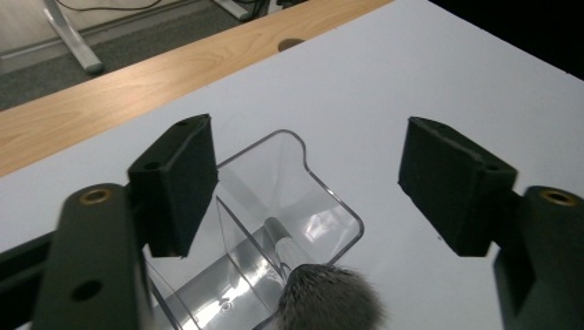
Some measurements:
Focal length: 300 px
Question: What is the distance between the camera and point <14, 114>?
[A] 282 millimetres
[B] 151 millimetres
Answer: A

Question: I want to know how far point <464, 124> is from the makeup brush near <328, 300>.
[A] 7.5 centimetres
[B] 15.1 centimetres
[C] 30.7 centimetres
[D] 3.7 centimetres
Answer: C

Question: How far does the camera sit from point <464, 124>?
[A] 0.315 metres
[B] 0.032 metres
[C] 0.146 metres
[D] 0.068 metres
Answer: A

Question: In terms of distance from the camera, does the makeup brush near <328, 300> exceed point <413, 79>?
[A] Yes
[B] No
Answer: B

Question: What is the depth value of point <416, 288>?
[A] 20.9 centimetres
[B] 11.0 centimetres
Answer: A

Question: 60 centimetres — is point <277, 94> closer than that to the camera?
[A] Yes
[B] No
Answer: A

